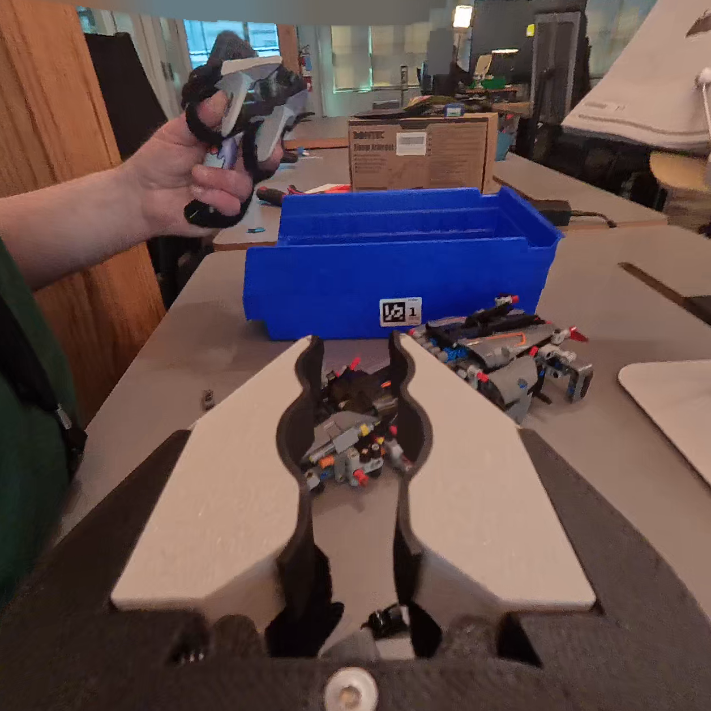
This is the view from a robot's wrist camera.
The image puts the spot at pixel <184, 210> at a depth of 445 millimetres.
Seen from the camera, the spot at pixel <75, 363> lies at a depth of 731 millimetres.
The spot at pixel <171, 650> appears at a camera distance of 55 millimetres.
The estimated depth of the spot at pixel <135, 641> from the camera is 56 millimetres.
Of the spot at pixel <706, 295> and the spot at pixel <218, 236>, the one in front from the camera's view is the spot at pixel <706, 295>.
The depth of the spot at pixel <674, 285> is 555 millimetres.
